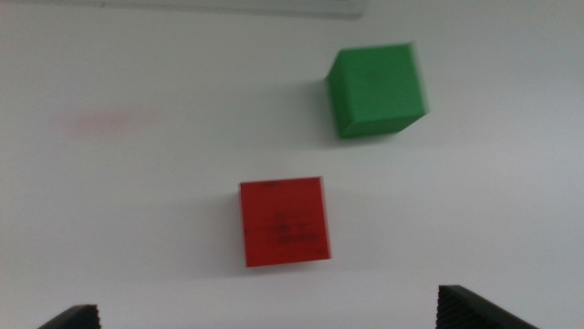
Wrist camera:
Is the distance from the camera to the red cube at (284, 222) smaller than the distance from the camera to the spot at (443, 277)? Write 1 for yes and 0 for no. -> 1
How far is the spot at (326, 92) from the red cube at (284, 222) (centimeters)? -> 11.6
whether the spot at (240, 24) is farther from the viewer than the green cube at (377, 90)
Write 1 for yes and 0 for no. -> 1
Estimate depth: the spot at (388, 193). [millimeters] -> 300
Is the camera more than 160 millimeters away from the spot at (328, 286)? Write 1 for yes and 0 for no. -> 1
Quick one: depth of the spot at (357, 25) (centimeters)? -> 31.6
